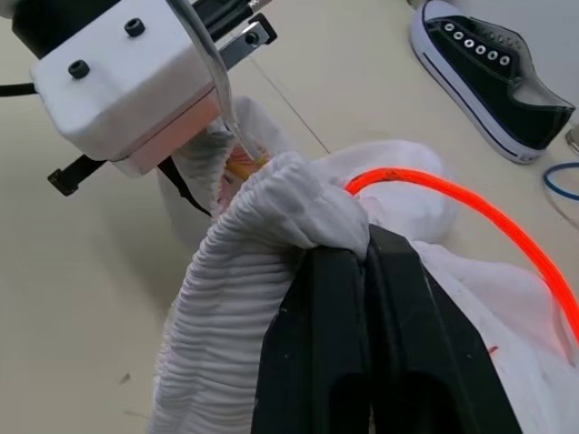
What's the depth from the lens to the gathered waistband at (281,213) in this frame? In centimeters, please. The z-distance from the camera to the gathered waistband at (281,213) is 8 cm.
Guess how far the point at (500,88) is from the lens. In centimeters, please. The point at (500,88) has a depth from the camera of 48 cm.
